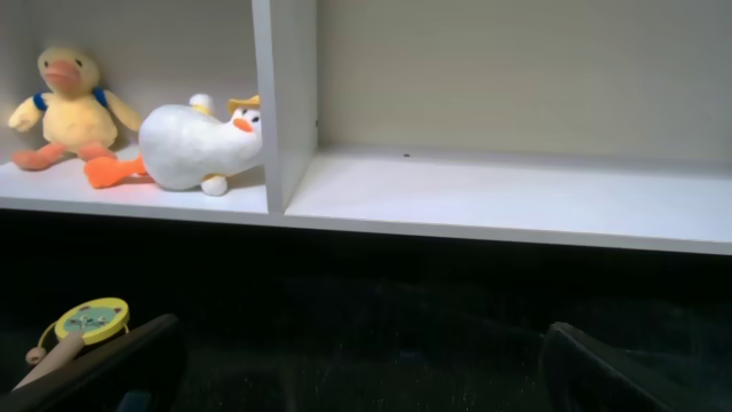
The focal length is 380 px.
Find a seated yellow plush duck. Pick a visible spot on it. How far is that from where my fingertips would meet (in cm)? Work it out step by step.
Where the fingertips would meet: pixel (365, 324), depth ≈ 9.9 cm
Seated yellow plush duck: pixel (74, 107), depth ≈ 37.9 cm
Ahead = object depth - fingertip depth = 37.9 - 9.9 = 28.0 cm
Right of the fingertips ≈ -29.6 cm
Down from the fingertips ≈ -13.5 cm
Straight-line distance = √(ahead² + right² + down²) = √(28.0² + (-29.6)² + (-13.5)²) = 42.9 cm
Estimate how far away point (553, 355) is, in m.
0.09
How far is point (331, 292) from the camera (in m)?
0.36
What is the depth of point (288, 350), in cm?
29.9
